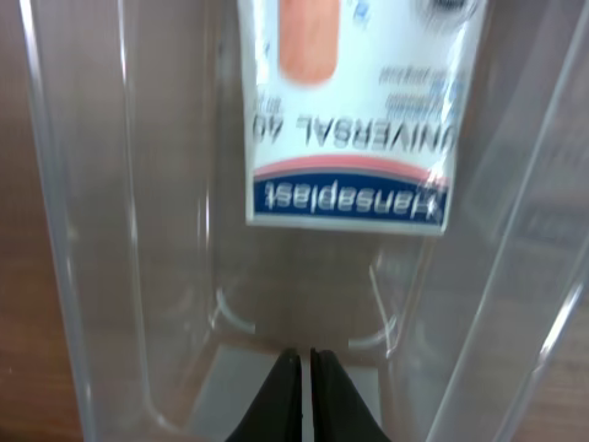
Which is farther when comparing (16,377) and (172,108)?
(16,377)

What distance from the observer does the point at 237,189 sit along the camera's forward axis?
0.201 metres

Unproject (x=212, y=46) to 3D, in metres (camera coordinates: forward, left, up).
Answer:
(0.176, 0.036, 0.077)

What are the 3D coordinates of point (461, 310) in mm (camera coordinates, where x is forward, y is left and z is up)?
(211, -91, -48)

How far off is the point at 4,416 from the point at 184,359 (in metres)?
0.153

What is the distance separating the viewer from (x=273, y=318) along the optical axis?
229mm

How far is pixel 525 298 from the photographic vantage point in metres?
0.204

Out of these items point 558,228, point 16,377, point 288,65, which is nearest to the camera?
point 288,65

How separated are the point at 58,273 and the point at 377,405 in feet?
0.676

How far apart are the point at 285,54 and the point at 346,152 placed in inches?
1.53

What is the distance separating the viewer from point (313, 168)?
0.475 ft

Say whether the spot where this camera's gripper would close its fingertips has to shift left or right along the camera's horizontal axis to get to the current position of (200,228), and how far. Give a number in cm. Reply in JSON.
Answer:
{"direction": "left", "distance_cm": 5.4}

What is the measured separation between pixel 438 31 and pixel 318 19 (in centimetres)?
3.9

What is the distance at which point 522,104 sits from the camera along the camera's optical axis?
0.168 meters

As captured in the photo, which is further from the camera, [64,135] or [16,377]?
[16,377]

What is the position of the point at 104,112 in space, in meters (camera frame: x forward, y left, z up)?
(0.195, 0.091, 0.052)

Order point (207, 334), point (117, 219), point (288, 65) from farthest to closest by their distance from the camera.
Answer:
point (207, 334)
point (117, 219)
point (288, 65)

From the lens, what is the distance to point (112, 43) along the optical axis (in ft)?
0.597

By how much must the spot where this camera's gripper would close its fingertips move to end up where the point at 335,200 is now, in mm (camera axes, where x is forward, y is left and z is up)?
(54, -11, 42)

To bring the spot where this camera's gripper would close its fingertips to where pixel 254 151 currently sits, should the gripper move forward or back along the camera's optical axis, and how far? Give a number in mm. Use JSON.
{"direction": "forward", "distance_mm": 52}

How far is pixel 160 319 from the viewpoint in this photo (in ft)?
0.786

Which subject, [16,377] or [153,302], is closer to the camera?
[153,302]

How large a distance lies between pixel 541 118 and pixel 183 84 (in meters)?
0.162

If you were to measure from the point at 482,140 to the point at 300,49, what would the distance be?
3.85 inches

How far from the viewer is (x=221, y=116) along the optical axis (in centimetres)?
18.8

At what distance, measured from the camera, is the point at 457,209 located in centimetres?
19.0

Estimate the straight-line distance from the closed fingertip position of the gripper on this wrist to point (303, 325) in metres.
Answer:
0.136
